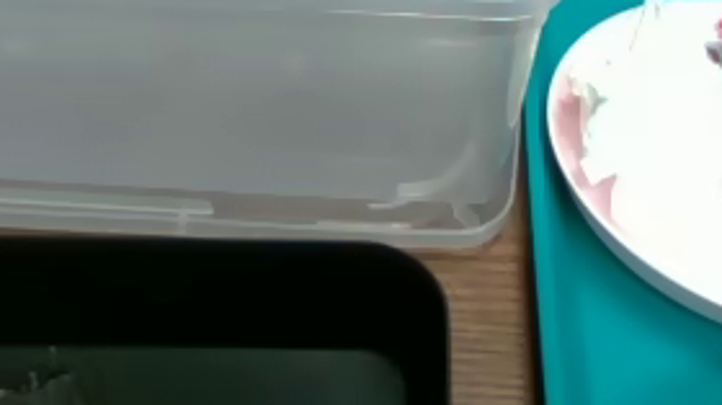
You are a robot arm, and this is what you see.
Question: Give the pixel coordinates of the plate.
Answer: (x=692, y=199)

